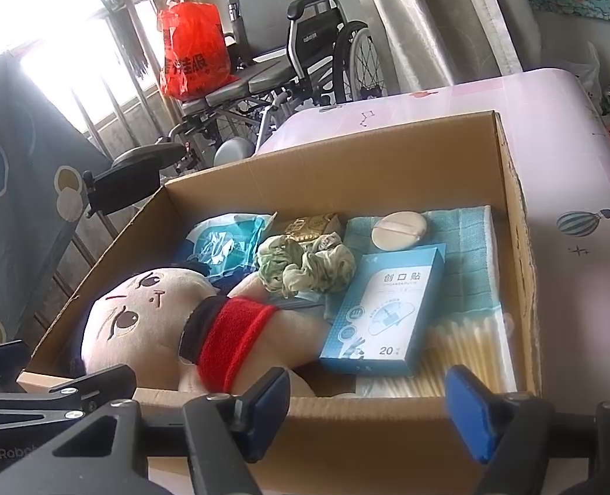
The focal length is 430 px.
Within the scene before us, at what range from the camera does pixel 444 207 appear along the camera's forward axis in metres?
0.40

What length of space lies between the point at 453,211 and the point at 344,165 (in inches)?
4.44

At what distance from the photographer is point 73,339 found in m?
0.31

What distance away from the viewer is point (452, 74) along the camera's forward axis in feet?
2.59

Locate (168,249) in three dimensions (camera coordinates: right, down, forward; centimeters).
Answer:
(-15.3, 0.0, 47.4)

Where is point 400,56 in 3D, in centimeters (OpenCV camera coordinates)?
(19.2, -41.7, 86.3)

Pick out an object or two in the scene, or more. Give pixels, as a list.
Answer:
- wheelchair (290, 47)
- round powder puff (400, 229)
- cardboard box (518, 222)
- wet wipes pack (220, 245)
- plush doll (156, 327)
- blue plaster box (390, 309)

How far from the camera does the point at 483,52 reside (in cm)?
79.1

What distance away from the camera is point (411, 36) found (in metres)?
0.81

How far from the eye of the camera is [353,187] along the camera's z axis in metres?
0.42

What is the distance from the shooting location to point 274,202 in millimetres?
454

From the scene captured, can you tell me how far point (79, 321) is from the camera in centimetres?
32.4
